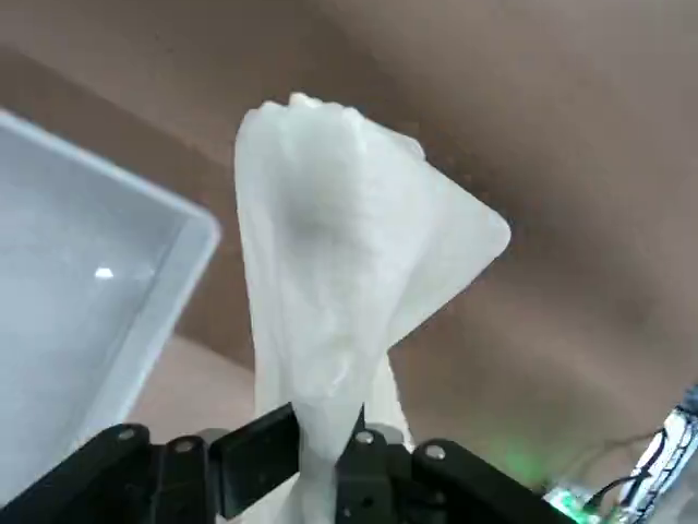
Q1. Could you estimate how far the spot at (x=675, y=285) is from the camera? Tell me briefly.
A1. Maybe 56.7 cm.

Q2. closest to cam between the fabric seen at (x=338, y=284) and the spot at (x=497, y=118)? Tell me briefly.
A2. the fabric seen at (x=338, y=284)

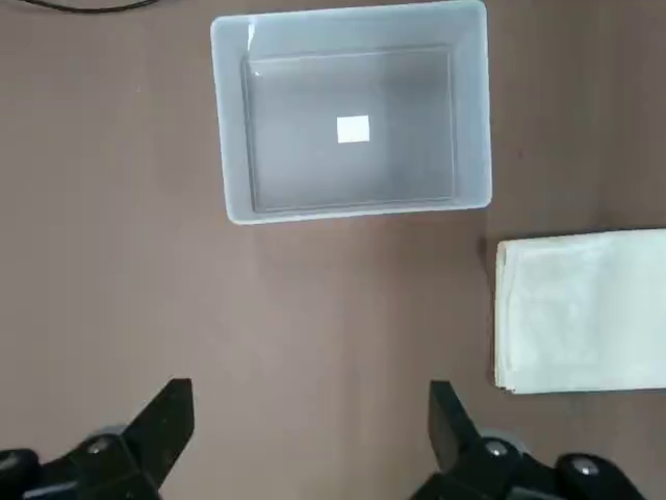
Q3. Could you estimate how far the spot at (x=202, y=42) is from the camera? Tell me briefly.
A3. Maybe 55.9 cm.

